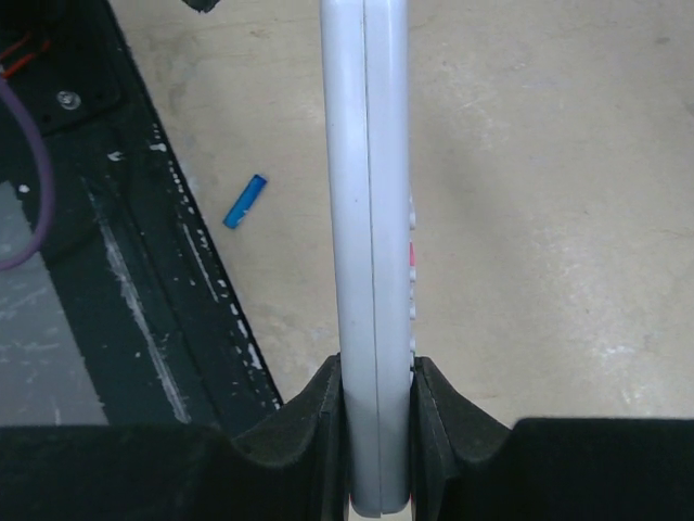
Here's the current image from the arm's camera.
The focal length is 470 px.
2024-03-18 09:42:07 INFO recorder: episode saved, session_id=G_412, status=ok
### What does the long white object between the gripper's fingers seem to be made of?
It seems to be made of hard plastic.

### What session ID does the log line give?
G_412

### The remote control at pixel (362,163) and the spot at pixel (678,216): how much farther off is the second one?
23.3 cm more distance.

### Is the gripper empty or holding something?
The gripper is holding a long white object between its fingers.

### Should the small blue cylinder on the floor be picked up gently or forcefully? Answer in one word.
Gently

